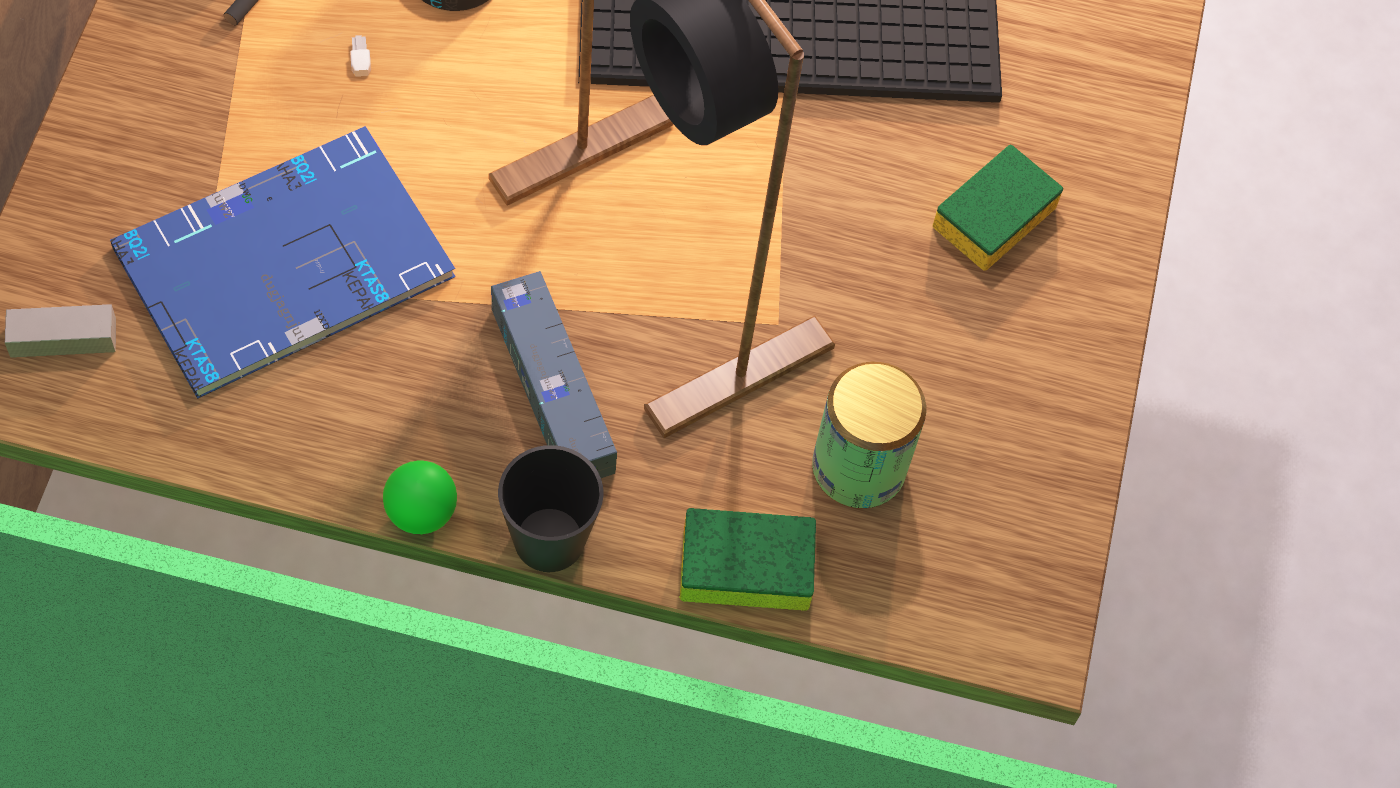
camera range to the box at x=551, y=370:
1.8 m
the block at x=60, y=330 distance from lens:
1.8 m
point x=540, y=594 vs point x=664, y=77 farther:
point x=540, y=594
the cup at x=550, y=505 distance from viewpoint:
1.8 m
point x=1163, y=77 z distance from camera:
2.1 m
further back: point x=617, y=53 or point x=187, y=607:
point x=617, y=53
